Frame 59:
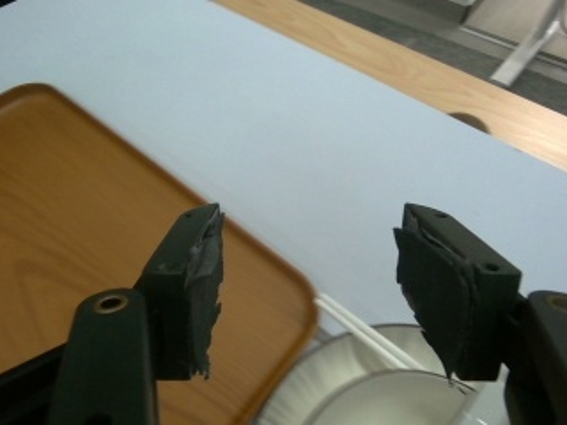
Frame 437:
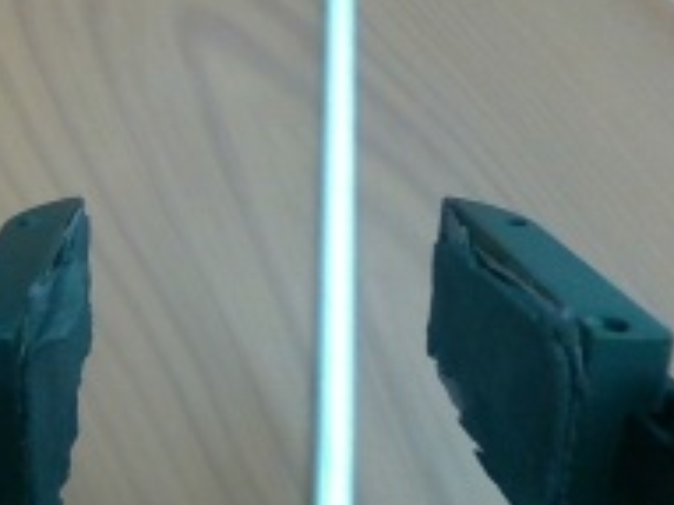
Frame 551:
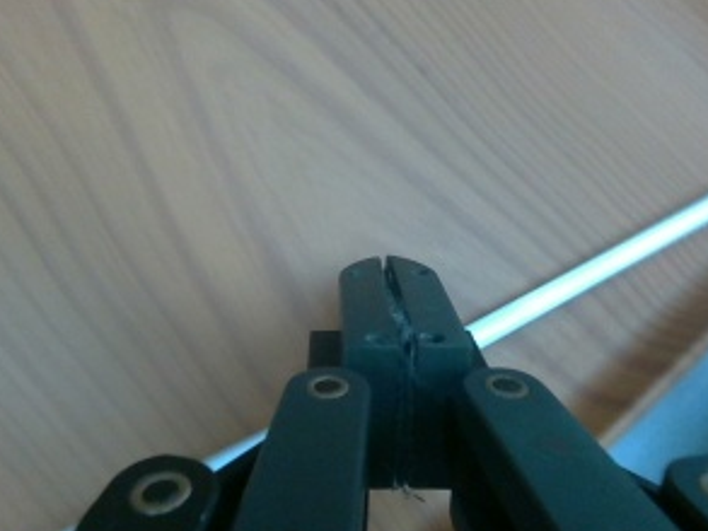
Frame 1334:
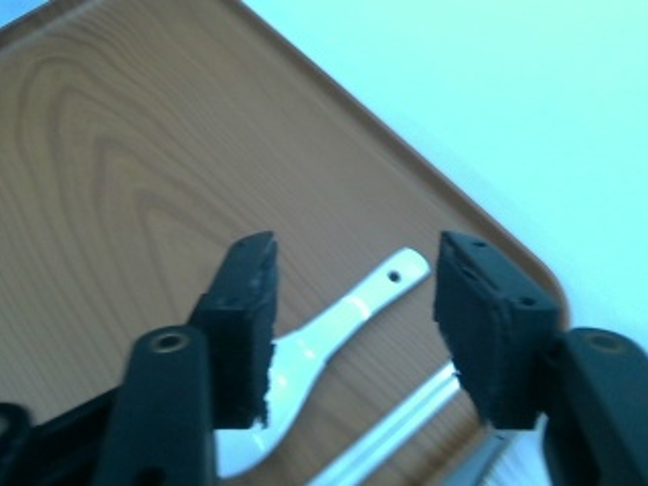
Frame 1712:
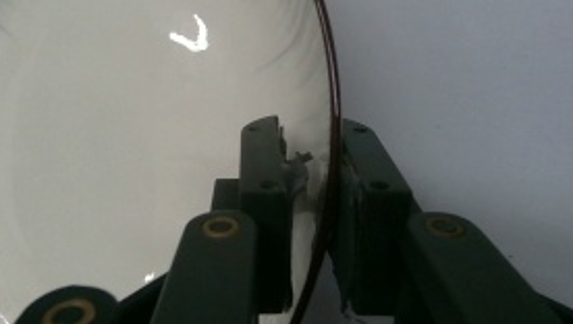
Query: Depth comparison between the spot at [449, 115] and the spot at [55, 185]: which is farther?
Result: The spot at [55, 185]
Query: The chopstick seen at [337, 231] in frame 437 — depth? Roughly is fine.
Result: 18 cm
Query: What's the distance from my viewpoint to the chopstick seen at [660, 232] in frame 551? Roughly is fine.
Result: 12 cm
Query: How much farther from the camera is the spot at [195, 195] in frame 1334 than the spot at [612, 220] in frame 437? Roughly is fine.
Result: 4 cm
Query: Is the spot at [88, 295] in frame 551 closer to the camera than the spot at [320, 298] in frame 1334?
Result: Yes
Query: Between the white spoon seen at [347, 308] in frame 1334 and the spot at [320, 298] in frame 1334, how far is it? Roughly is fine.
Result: 2 cm
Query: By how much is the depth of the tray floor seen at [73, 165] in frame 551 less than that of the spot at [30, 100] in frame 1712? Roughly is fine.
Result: 5 cm
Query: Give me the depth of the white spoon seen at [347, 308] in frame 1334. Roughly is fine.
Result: 20 cm
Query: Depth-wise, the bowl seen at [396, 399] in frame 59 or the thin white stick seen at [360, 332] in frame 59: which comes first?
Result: The bowl
